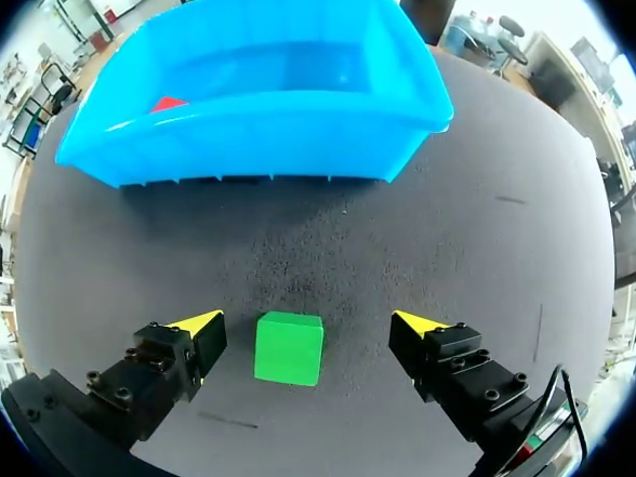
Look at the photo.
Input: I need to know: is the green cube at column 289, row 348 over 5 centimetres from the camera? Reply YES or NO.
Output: YES
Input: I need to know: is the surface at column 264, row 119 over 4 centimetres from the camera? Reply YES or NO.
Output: YES
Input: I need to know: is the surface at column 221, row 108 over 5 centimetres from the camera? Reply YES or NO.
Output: YES
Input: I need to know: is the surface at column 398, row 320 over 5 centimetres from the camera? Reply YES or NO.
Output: YES
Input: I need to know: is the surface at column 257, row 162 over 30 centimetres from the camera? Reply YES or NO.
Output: NO
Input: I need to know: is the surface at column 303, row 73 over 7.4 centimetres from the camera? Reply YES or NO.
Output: YES
